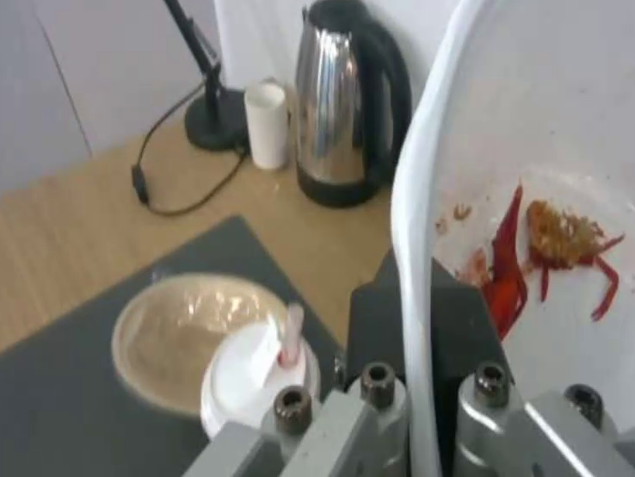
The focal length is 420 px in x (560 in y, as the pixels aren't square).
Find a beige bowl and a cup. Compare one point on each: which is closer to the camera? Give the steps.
Beige bowl: at (169, 329), depth ≈ 51.0 cm
Cup: at (265, 99), depth ≈ 70.7 cm
Comparison: 51.0 < 70.7
Answer: beige bowl
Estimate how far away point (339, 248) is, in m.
0.666
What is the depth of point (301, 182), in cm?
72.1
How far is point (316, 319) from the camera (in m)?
0.586
